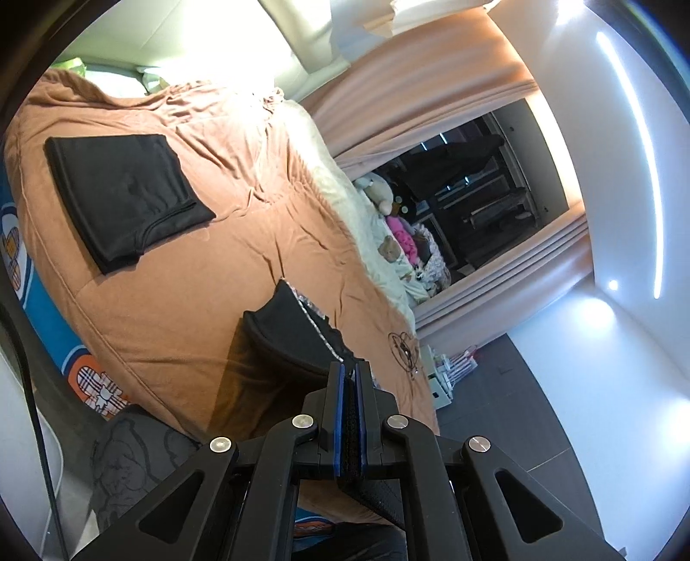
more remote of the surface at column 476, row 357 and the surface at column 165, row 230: the surface at column 476, row 357
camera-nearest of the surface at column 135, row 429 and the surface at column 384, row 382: the surface at column 135, row 429
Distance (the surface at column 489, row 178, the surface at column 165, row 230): 9.7 feet
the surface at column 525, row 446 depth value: 4.2 feet
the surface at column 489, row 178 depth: 7.6 feet
